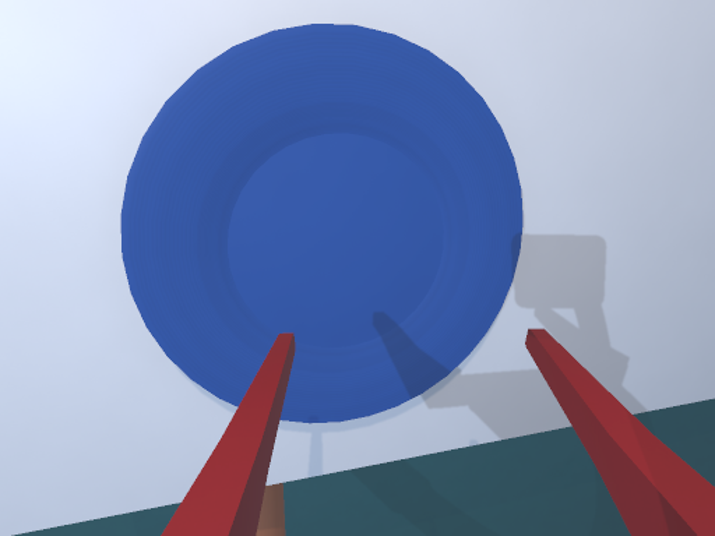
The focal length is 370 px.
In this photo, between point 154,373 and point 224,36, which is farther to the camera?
point 154,373

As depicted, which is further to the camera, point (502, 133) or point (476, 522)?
point (476, 522)

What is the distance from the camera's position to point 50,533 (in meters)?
0.931

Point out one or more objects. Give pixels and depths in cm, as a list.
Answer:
- plate (323, 219): 20.6 cm

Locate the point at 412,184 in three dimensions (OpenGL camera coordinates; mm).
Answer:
(32, 48, -212)

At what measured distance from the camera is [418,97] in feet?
0.627

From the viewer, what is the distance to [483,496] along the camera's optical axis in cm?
126.4

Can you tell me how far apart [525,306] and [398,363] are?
0.102 metres

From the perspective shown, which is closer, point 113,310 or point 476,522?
point 113,310

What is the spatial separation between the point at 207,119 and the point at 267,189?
4.2 centimetres

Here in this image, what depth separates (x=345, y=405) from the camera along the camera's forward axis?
0.234 metres

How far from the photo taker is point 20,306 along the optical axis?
0.612 feet

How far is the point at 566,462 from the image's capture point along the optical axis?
1.314 m

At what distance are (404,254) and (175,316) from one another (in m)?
0.133

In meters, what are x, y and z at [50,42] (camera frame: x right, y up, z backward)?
(-0.134, 0.099, -0.160)

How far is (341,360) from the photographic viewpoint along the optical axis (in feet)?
0.758

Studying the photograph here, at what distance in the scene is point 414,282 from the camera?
230mm

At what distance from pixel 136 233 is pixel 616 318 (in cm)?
33.2
